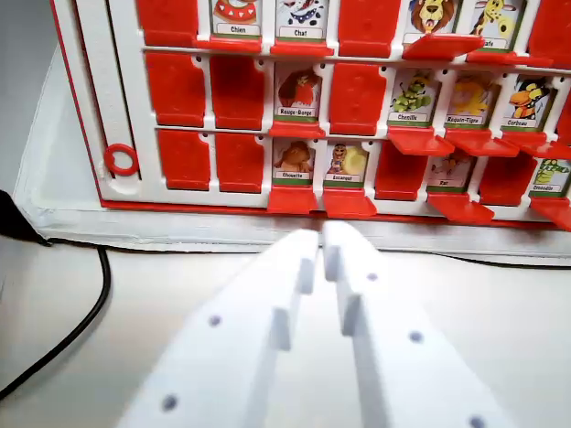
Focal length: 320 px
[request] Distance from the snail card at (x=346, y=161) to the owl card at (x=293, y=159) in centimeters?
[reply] 3.3 centimeters
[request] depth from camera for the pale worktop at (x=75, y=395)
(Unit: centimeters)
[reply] 18.6 centimeters
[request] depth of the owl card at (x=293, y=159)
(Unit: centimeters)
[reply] 19.4 centimeters
